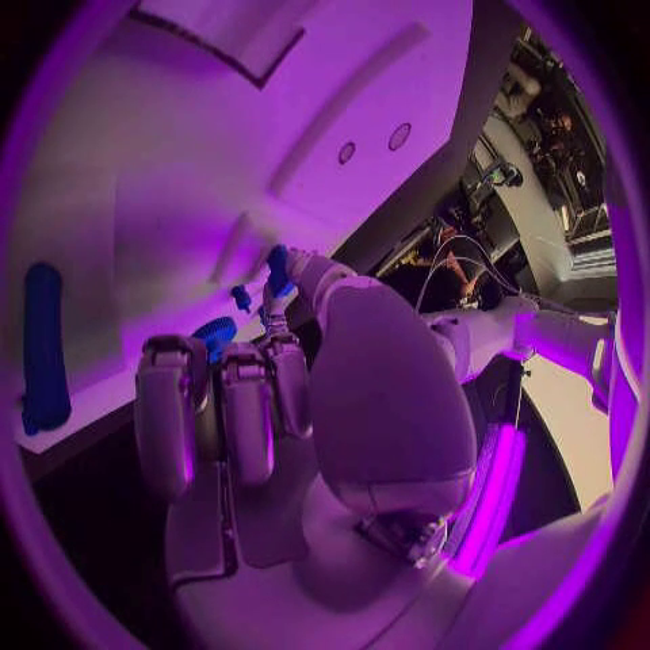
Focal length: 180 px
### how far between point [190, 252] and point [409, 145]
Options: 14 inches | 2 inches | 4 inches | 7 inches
7 inches

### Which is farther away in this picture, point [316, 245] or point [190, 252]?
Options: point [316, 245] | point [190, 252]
point [316, 245]

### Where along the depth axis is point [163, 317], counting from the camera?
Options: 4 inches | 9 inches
4 inches

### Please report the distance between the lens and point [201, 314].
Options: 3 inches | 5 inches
5 inches

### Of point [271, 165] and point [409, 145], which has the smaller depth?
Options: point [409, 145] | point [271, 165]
point [271, 165]

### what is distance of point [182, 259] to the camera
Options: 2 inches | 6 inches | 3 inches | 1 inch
3 inches

